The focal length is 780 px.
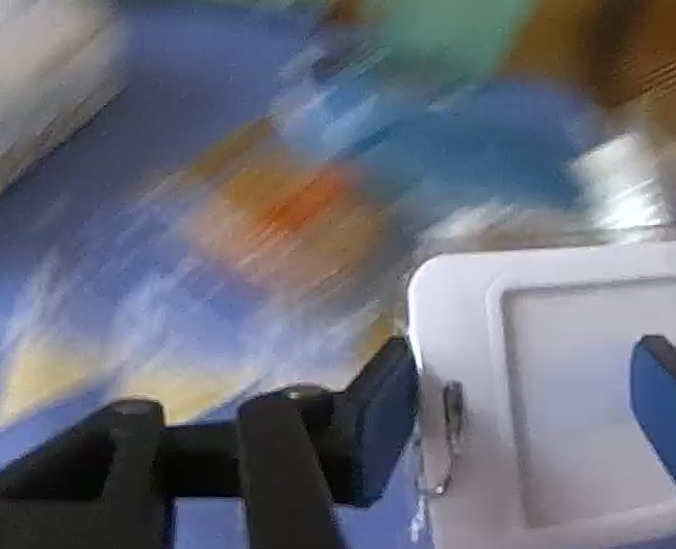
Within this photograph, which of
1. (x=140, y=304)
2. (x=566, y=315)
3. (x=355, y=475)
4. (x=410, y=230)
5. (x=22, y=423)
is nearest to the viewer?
(x=355, y=475)

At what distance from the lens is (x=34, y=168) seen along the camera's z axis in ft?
0.976

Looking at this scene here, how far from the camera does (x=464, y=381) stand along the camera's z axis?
14.1 cm

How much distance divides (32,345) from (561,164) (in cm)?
23.7

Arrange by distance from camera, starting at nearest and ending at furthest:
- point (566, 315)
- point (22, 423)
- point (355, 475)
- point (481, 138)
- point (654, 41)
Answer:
1. point (355, 475)
2. point (566, 315)
3. point (22, 423)
4. point (481, 138)
5. point (654, 41)

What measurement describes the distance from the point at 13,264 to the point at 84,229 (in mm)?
33

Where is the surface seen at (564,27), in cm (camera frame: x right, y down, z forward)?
(16.2, -18.1, 52.7)

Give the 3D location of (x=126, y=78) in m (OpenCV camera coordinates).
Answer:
(-0.108, -0.092, 0.366)

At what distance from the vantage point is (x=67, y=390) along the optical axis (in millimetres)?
229

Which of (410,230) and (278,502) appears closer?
(278,502)

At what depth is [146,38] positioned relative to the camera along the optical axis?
401 millimetres

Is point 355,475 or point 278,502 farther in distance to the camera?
point 355,475

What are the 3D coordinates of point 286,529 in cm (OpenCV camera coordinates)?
(-0.6, 2.6, 7.5)

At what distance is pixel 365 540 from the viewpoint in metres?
0.215

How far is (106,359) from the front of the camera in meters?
0.242

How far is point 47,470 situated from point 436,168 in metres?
0.245

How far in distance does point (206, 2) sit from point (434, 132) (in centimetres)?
21.1

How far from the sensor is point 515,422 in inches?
5.50

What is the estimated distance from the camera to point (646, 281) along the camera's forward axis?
0.458ft

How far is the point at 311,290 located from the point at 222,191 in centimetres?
4.8

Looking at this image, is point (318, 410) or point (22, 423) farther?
point (22, 423)

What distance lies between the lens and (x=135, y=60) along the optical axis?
38.1 cm

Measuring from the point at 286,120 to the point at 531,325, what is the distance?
0.201 meters
